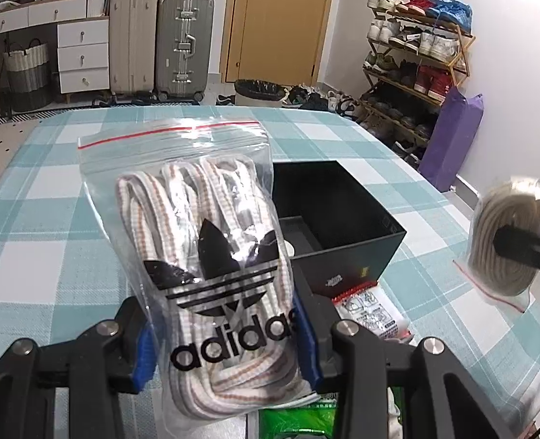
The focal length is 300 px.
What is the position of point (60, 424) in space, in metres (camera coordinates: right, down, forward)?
(-0.124, 0.137, 0.120)

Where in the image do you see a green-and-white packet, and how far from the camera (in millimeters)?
(292, 425), 150 millimeters

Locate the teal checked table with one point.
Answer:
(37, 260)

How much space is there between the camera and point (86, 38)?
4.253ft

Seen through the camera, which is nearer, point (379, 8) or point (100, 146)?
point (100, 146)

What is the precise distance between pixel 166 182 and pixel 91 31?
6.275 ft

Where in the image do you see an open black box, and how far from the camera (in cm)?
(333, 221), 31.0 cm

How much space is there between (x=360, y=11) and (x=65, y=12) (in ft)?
7.043

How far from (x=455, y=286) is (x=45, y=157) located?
56.9cm

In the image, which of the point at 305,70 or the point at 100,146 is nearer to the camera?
the point at 100,146

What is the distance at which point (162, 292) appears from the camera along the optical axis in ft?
0.268

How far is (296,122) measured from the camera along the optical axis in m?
0.593

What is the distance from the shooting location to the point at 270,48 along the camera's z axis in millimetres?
2235

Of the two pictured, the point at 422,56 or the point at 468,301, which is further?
the point at 422,56

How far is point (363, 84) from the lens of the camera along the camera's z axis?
6.859 feet

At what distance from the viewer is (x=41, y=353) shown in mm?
59

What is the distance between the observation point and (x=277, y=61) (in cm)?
233.2

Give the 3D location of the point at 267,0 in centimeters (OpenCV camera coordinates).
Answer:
(3.8, -174.5, 193.4)

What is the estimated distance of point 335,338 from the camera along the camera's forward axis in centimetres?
8.0

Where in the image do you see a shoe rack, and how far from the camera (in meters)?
(415, 51), 1.264 meters

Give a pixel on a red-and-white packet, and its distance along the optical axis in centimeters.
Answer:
(372,308), 22.7 centimeters

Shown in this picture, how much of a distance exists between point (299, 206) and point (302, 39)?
249.4 centimetres
